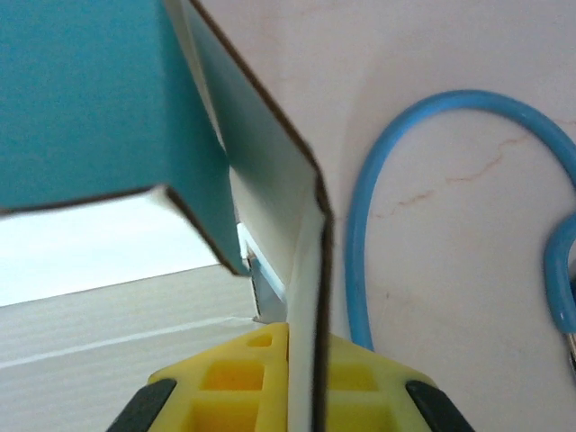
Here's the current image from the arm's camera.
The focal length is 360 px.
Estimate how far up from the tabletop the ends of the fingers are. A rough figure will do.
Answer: 6 cm
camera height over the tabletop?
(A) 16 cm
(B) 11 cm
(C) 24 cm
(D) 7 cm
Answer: A
